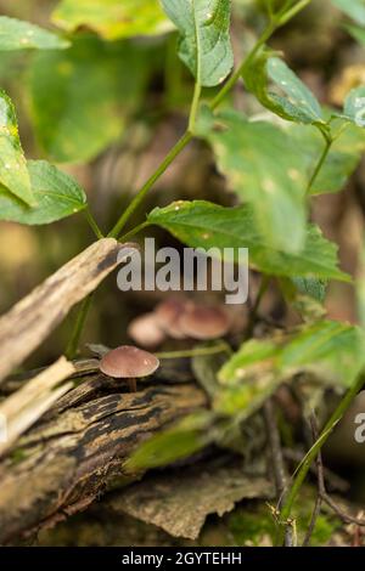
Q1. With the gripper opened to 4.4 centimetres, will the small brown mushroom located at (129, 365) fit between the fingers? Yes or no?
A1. Yes.

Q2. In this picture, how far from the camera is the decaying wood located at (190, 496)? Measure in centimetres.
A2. 38 centimetres.

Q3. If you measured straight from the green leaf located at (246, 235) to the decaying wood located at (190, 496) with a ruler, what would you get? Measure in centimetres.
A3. 12 centimetres.

